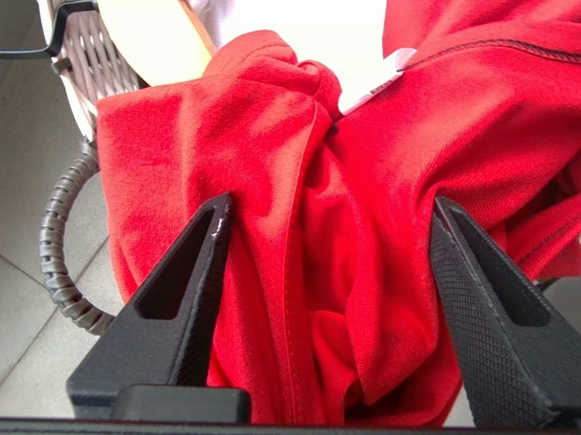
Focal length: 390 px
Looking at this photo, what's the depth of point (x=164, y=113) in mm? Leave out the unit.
136
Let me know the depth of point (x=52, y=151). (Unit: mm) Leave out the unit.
595
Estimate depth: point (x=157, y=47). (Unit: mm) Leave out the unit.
210
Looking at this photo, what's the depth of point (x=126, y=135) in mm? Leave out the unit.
136
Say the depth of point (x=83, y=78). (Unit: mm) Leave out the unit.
222
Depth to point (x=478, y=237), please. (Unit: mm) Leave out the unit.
96
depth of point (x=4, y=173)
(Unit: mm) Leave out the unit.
616
